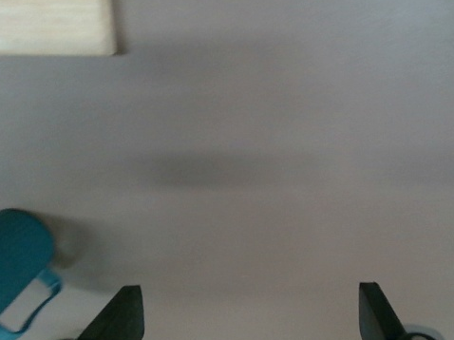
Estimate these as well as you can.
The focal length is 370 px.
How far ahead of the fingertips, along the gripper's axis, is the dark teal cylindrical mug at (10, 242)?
0.163 m forward.
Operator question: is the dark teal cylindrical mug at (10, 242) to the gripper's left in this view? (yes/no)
Yes
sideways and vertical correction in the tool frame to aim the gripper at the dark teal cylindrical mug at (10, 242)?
0.226 m left, 0.037 m down.
